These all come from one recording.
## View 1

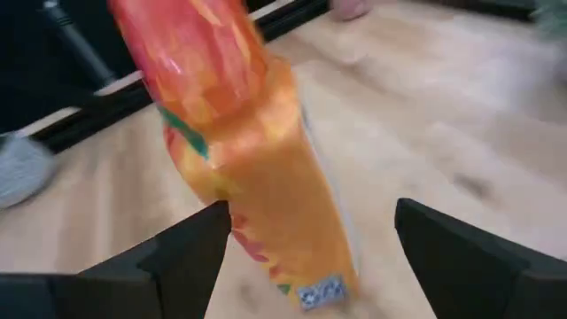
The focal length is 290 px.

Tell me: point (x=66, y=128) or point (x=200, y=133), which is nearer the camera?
point (x=200, y=133)

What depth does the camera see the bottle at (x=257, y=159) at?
roughly 0.104m

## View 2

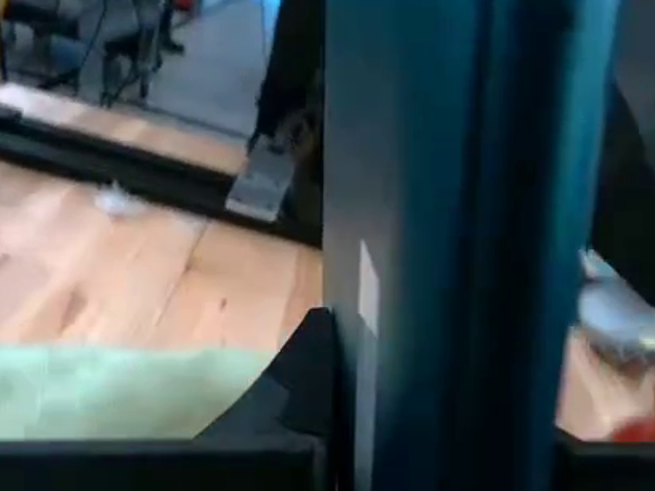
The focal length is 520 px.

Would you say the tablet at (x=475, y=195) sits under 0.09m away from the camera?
yep

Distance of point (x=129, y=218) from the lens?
roughly 0.476m

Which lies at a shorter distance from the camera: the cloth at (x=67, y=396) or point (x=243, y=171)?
the cloth at (x=67, y=396)

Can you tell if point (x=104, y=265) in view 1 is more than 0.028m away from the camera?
yep

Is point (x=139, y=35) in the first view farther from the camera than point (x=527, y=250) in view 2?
yep

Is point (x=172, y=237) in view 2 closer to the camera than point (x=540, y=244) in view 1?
nope

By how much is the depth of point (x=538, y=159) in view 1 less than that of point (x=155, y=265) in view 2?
0.211m

